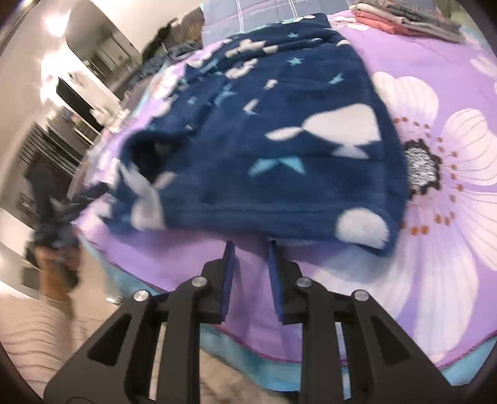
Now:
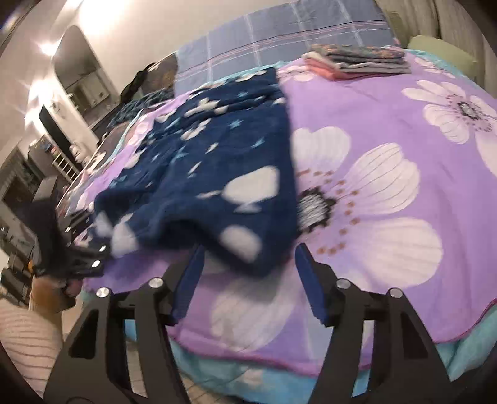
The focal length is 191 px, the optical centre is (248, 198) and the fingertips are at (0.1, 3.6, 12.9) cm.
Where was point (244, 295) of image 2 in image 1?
[350, 274]
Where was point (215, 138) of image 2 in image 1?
[272, 75]
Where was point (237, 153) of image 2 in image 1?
[310, 88]
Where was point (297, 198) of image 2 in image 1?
[402, 149]
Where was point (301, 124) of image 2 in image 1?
[377, 68]
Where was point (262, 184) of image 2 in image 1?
[359, 124]
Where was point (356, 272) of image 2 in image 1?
[466, 249]
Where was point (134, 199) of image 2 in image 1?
[170, 149]
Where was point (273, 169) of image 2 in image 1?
[367, 108]
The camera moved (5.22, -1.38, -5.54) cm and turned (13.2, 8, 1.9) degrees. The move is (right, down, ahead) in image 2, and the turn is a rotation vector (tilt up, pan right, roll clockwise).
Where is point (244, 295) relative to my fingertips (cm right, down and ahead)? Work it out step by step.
In image 1: (350, 274)
Lens distortion: too large to triangulate
Depth by eye ~ 14.6 cm
Right of the camera ~ -0.3 cm
Down from the camera ~ 8.2 cm
Offset = (right, down, depth) - fingertips = (-0.3, 8.2, 14.6) - (0.1, 3.6, 12.9) = (-0.4, 4.6, 1.7) cm
Between the fingers? no
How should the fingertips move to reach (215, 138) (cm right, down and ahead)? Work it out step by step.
In image 1: (272, 75)
Lens distortion: too large to triangulate
Depth by eye ~ 30.2 cm
Right of the camera ~ -5.6 cm
Down from the camera ~ -9.9 cm
Offset = (right, down, depth) - fingertips = (-5.6, -9.9, 30.2) - (0.1, 3.6, 12.9) = (-5.7, -13.5, 17.3) cm
Between the fingers? no
